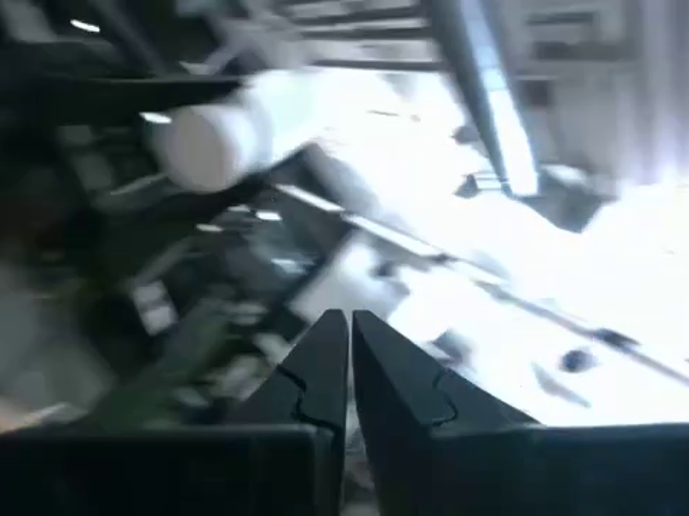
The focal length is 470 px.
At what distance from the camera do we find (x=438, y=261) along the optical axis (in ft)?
13.334

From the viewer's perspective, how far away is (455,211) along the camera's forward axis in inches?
142.94

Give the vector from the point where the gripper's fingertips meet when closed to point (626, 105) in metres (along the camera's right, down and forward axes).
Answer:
(1.330, -0.743, 2.174)

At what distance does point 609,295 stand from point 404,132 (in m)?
1.852

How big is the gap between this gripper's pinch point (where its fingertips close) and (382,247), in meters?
4.509

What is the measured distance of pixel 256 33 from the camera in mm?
4081

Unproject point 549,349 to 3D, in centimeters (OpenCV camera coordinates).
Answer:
(147.5, 66.0, 348.1)

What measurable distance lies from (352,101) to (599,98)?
216.6 centimetres

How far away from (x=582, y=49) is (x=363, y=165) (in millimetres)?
2287

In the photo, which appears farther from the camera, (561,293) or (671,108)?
(561,293)

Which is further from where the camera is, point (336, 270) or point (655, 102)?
point (336, 270)

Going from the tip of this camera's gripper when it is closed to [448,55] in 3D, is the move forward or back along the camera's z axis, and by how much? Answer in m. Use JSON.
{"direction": "forward", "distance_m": 2.185}

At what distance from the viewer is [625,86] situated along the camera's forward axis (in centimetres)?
220.9

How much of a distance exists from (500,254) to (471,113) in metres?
1.327

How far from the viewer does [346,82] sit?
3902mm

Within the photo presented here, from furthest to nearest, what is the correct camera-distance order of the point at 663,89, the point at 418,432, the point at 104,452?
the point at 663,89 → the point at 418,432 → the point at 104,452

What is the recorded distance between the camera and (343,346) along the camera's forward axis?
0.277 feet

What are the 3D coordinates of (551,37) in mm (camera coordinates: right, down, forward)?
(990, -1057, 2287)

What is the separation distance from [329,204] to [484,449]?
4807mm

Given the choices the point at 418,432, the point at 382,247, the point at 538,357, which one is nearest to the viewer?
the point at 418,432

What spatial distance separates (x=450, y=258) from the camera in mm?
4006

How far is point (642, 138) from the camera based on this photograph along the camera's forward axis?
7.764 ft

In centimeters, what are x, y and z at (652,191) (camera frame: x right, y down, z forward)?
(164.3, -35.7, 259.0)

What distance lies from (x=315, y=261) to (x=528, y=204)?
7.440 ft

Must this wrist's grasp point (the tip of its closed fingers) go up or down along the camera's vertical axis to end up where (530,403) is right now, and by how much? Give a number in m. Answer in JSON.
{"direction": "down", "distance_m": 1.119}

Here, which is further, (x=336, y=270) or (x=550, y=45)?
(x=336, y=270)

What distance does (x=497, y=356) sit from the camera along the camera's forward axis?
152.96 inches
